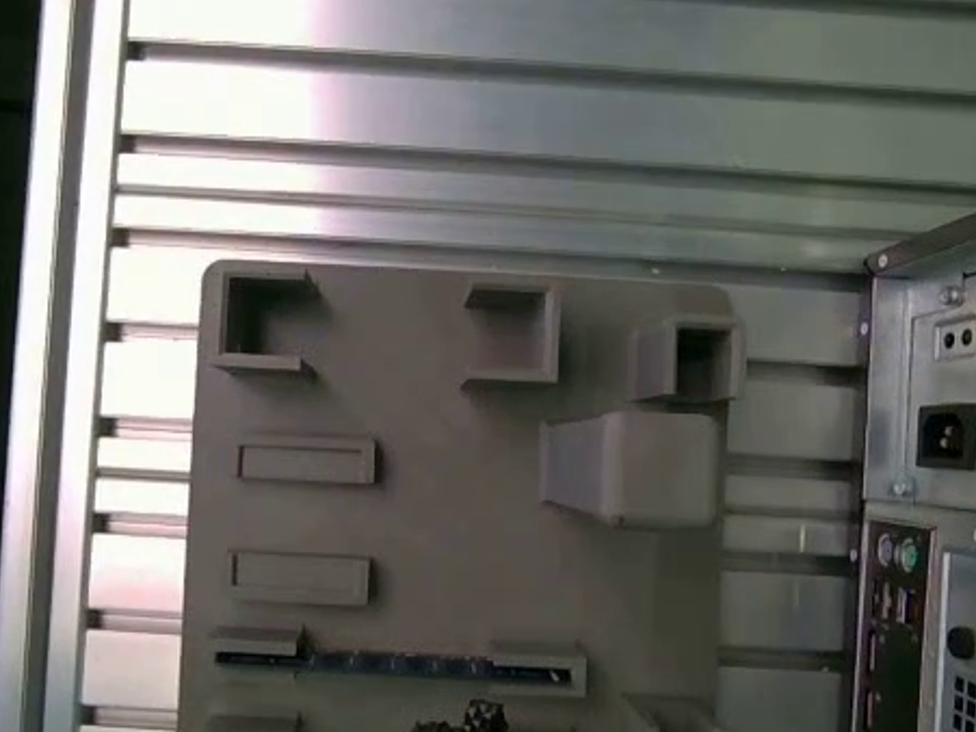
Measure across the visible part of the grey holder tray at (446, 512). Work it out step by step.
Physical span ≈ 21.6 cm
Edge pixels: (190, 517), (720, 543)
Apparent span = √((720 − 190)² + (543 − 517)²) = 531 px
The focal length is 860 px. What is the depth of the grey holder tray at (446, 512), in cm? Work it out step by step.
Distance from the camera = focal length × physical span / apparent span = 860 × 21.6 / 531 = 35.0 cm
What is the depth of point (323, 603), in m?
0.346
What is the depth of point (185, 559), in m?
0.353
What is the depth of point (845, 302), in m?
0.357
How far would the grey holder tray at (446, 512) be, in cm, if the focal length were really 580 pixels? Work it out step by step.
Distance from the camera = focal length × physical span / apparent span = 580 × 21.6 / 531 = 23.6 cm
